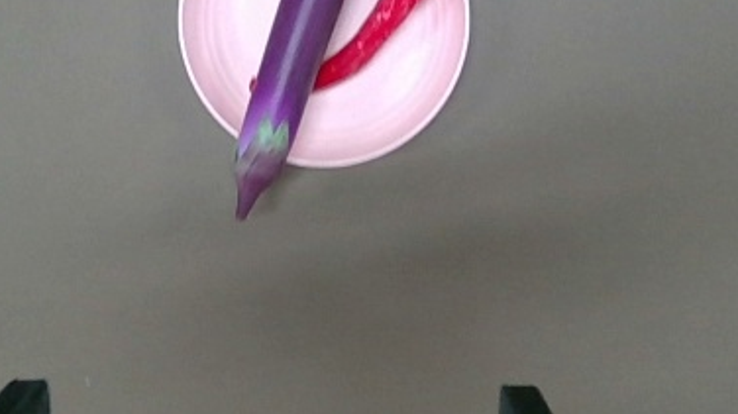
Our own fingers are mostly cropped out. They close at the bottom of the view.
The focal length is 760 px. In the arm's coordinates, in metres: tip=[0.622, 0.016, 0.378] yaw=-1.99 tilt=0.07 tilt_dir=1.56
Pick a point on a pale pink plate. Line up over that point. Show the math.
Pale pink plate: at (362, 118)
Where the gripper would land: (348, 139)
Gap right in the image ≈ 0.010 m
Gap up in the image ≈ 0.013 m
Image right, in the arm's axes = (cos(yaw), sin(yaw)) = (cos(-1.99), sin(-1.99)) = (-0.407, -0.913)
Image up, in the arm's axes = (-sin(yaw), cos(yaw)) = (0.913, -0.407)
Move = gap right × image right + gap up × image up = 0.010 × (-0.407, -0.913) + 0.013 × (0.913, -0.407) = (0.008, -0.014) m
Goal = tip + move = (0.622, 0.016) + (0.008, -0.014) = (0.630, 0.002) m
Length of the move = √(0.008² + (-0.014)²) = 0.016 m
Lined up before the move (within 0.02 m)? 0.016 < 0.02, so yes
